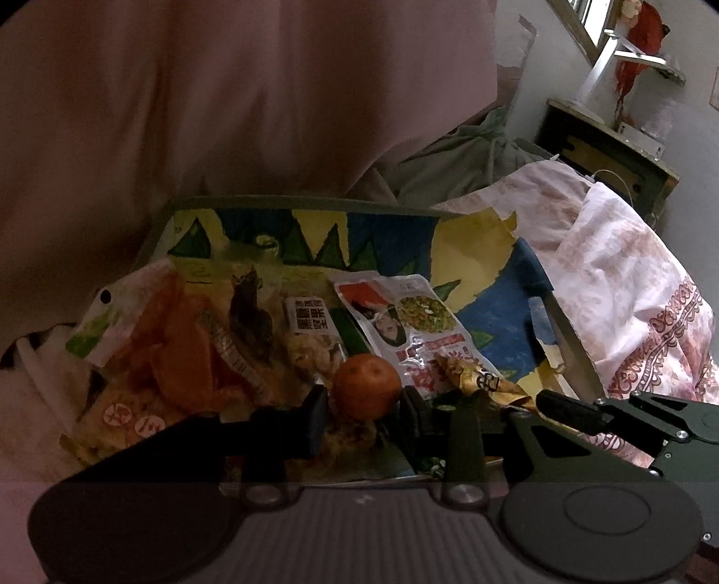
From where the picture was taken, the spot at pixel (402, 394) is about fourteen centimetres away.
Of the spot at pixel (537, 192) and the spot at pixel (432, 48), the one with the larger depth is the spot at pixel (537, 192).
Seen from the camera, the spot at pixel (172, 252) lies at a depth of twenty-eight centimetres.
Seen from the camera, the spot at pixel (141, 166) lies further off than the spot at pixel (224, 304) by about five centimetres.
From the lens, the spot at pixel (95, 302) is about fifteen centimetres away.
